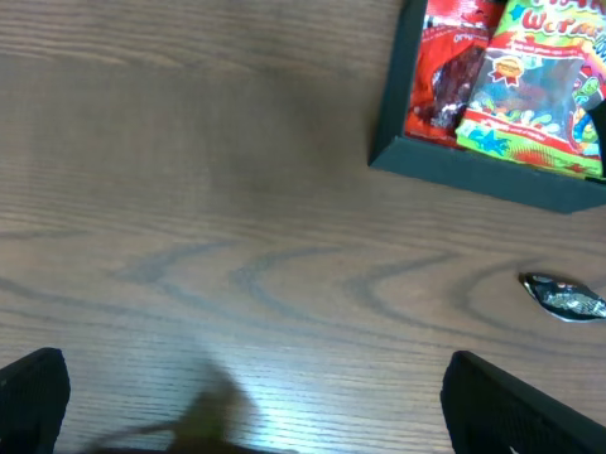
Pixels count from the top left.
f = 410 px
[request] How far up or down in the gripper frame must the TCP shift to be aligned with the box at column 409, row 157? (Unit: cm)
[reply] down: 3 cm
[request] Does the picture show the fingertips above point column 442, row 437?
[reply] yes
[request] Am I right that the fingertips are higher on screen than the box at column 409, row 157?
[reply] no
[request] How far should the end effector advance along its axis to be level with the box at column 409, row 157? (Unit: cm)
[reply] about 28 cm
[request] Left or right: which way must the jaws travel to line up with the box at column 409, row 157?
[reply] right
